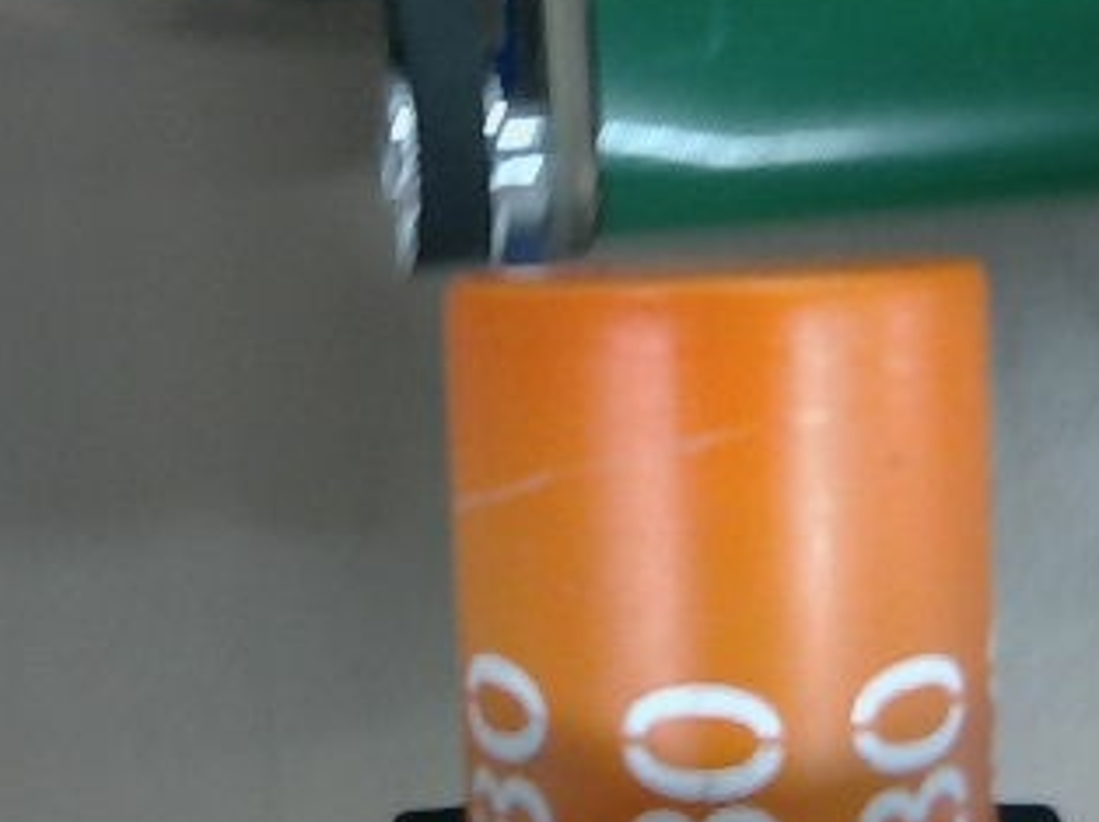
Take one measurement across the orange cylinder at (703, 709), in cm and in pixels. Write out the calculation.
True size ≈ 4.0 cm
Edge pixels: (468, 713), (989, 705)
Size in the image = sqrt((989 - 468)^2 + (713 - 705)^2) = 521 px
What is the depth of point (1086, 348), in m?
0.311
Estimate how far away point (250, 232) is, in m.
0.277
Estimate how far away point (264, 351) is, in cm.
27.9
